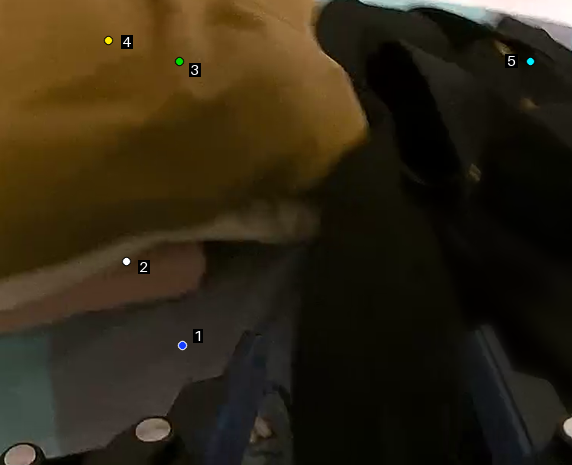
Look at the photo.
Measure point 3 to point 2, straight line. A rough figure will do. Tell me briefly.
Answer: approx 86 millimeters
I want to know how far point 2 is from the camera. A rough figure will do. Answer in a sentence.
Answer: That's 193 millimeters.
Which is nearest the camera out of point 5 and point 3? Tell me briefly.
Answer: Point 3.
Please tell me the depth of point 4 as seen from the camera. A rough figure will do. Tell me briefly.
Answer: Looks like 144 millimeters.
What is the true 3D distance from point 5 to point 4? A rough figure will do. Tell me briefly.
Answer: Straight line: 394 millimeters.
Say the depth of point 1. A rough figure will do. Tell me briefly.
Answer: Somewhere near 217 millimeters.
